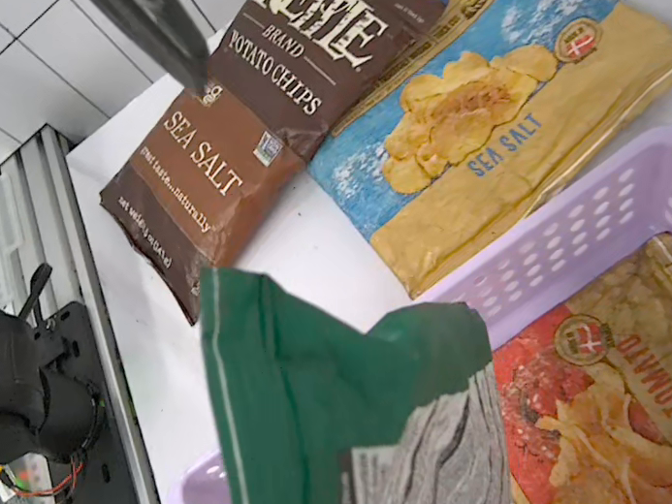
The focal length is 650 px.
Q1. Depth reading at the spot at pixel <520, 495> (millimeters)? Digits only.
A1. 370

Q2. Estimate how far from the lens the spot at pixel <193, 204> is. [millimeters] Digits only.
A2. 518

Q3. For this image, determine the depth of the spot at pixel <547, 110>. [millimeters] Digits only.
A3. 459

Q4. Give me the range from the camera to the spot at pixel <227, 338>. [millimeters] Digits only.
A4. 86

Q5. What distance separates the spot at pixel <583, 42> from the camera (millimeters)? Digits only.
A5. 466

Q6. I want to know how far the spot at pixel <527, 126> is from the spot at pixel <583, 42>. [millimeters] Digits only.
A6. 61

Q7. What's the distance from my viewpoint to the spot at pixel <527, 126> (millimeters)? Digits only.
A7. 461

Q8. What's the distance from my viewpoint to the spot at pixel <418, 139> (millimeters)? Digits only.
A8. 482

